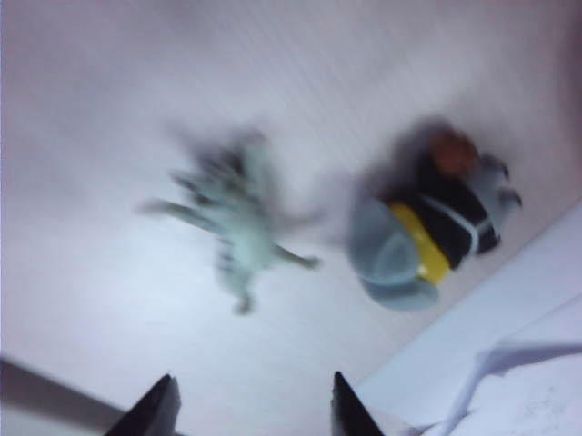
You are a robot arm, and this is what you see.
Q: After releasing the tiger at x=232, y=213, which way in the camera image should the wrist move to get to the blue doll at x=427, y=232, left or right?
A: right
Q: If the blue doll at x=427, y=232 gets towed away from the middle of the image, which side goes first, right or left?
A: right
